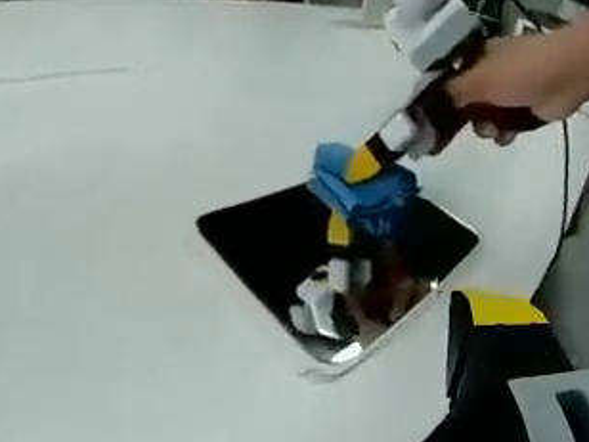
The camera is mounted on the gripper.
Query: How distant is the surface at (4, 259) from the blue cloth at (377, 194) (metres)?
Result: around 0.307m
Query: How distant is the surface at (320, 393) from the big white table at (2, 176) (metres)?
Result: around 0.318m
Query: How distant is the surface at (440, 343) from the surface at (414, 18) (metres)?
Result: around 0.243m
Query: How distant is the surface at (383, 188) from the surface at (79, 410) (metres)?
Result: around 0.293m
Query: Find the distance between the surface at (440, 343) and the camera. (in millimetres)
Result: around 283mm
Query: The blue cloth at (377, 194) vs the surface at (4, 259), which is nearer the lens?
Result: the surface at (4, 259)
